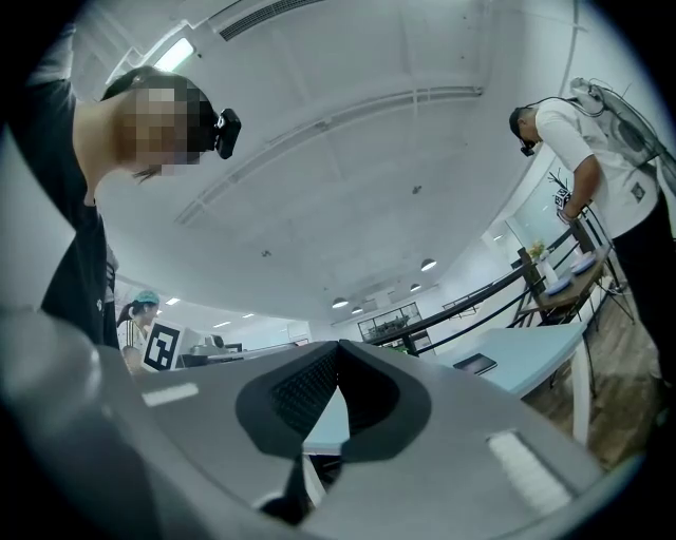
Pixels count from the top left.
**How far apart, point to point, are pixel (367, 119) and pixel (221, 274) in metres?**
Just about 3.70 m.

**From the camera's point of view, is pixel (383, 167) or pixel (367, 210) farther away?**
Pixel (367, 210) is more distant.

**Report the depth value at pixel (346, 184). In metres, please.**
Roughly 2.84 m from the viewpoint.

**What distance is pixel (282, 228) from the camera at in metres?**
About 3.23 m from the camera.

